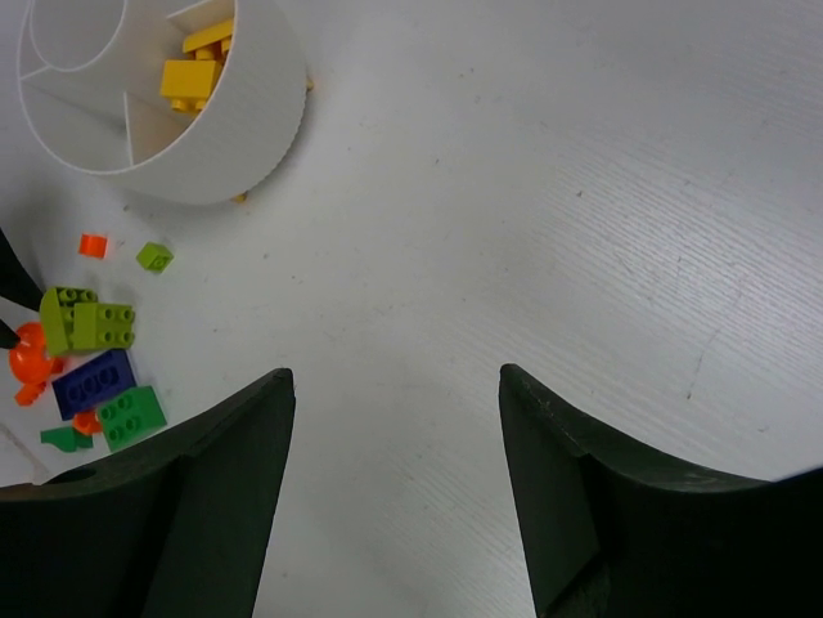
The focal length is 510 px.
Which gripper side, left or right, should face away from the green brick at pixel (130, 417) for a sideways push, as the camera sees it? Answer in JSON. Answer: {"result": "right"}
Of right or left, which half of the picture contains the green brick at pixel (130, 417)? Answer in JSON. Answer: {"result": "left"}
